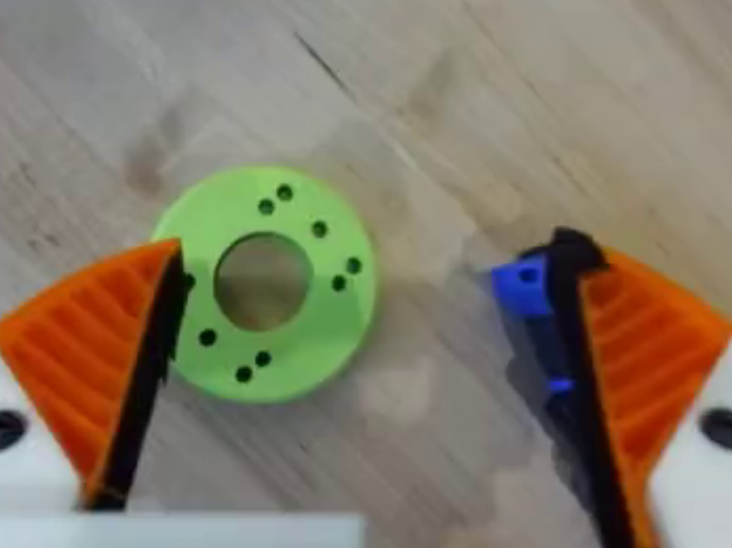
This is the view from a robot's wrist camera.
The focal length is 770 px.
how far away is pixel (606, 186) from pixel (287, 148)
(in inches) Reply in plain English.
Best guess: 5.6 in.

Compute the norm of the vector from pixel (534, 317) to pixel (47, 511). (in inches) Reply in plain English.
9.0 in or so.

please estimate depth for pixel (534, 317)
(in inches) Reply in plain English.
Looks like 12.1 in.

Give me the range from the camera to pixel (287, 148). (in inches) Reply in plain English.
12.1 in, roughly.

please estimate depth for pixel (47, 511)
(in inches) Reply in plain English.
Approximately 4.2 in.

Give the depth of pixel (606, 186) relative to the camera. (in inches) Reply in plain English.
About 13.5 in.

